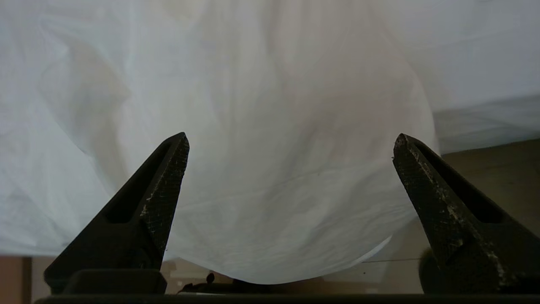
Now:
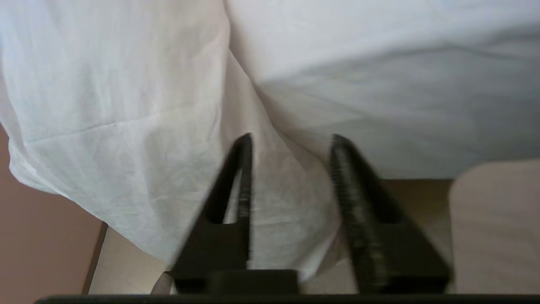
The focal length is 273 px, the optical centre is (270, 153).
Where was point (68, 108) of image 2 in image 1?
[265, 168]
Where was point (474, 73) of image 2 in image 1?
out of view
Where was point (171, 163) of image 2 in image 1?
[364, 195]
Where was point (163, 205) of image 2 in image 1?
[319, 231]
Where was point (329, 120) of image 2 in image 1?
[473, 131]
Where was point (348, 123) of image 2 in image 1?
[486, 131]
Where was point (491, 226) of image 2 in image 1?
out of view
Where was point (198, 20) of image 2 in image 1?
[401, 67]
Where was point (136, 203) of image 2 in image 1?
[283, 236]
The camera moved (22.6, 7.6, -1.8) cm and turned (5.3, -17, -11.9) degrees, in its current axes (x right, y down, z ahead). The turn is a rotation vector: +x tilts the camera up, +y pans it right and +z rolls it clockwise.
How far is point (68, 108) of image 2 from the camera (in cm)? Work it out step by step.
In image 1: (265, 168)
Lens distortion: small
With the camera's turn undone = (265, 168) rotated by (-5.3, 17, 11.9) degrees = (342, 202)
Disparity in x = 342 - 68 = 274 px
Pixels from centre = 342 - 270 = 72 px
Depth = (focal length * move right - pixels from centre * move ahead) / disparity = (273 * 22.6 - 72 * (-1.8)) / 274 = (6169.8 - (-129.6)) / 274 = 6299.4 / 274 = 23.0 cm
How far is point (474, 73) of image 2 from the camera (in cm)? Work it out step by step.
In image 1: out of view, so can't triangulate
Depth by eye ~ 14.5 cm
